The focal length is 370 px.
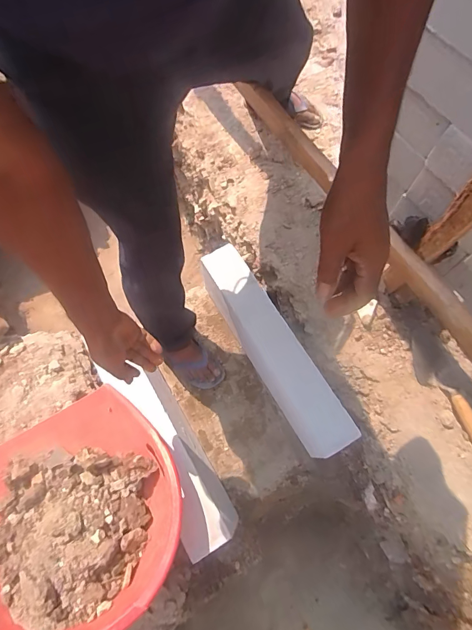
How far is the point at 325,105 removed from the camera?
1304 mm

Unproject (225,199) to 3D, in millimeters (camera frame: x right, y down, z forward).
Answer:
(-32, -363, 1166)

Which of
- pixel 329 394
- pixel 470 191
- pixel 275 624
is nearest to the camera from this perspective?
pixel 470 191

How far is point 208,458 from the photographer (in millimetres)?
1058

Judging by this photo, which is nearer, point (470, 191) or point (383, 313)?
point (470, 191)

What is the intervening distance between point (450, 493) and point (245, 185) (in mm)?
995

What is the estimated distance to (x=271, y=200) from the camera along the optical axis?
44.91 inches

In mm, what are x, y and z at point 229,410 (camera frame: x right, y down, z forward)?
(-21, 286, 1117)

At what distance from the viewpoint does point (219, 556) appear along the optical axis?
1.015 meters

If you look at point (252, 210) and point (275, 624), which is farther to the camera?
point (275, 624)

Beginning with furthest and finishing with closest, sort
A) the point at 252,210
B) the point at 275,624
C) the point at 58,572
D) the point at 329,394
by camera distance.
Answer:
the point at 275,624 > the point at 252,210 > the point at 329,394 > the point at 58,572

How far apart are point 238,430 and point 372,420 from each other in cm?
38.1

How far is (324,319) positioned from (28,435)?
2.550 ft

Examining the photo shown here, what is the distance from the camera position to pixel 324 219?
1.244ft

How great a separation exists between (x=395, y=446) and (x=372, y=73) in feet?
2.814

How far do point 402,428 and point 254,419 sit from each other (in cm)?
40.6

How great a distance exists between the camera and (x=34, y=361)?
946 millimetres

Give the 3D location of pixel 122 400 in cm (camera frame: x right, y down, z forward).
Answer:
(-25.8, 19.5, 84.5)

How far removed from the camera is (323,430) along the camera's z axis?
894 mm

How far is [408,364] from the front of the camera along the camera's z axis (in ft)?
3.180

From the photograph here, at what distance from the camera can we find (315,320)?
3.365 feet

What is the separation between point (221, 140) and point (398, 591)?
5.630 feet

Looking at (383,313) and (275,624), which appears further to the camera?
(275,624)
